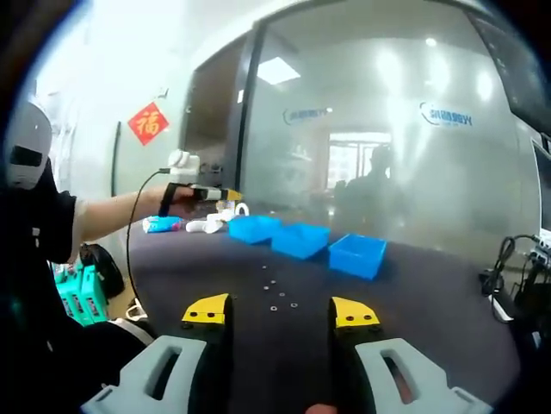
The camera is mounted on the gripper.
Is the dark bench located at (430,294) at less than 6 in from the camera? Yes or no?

No.

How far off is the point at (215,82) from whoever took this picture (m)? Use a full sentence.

Seen from the camera, the point at (215,82) lies at a depth of 1.229 m.

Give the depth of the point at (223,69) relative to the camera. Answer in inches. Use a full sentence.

In this image, the depth of the point at (223,69) is roughly 45.8 in.

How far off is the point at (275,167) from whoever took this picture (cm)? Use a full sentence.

In camera coordinates, the point at (275,167) has a depth of 90.7 cm.

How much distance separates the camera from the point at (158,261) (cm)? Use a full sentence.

The camera sees the point at (158,261) at a depth of 33.7 cm.

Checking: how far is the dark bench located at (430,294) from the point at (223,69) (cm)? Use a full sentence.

Measured in 3D, the distance from the dark bench located at (430,294) to the point at (223,69) is 187.6 cm.

